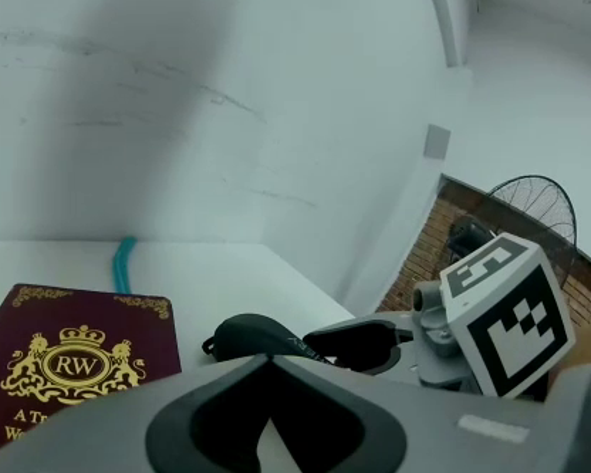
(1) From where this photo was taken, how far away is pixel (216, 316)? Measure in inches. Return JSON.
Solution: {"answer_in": 10.0}
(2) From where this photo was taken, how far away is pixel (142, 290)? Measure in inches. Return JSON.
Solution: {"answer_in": 8.8}
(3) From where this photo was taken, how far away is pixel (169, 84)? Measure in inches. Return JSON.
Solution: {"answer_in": 9.9}
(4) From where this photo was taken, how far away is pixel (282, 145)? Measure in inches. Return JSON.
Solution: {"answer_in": 18.2}
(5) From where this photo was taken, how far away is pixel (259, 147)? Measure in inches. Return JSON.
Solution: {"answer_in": 16.6}
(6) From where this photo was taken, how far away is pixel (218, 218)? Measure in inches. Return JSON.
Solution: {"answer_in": 16.7}
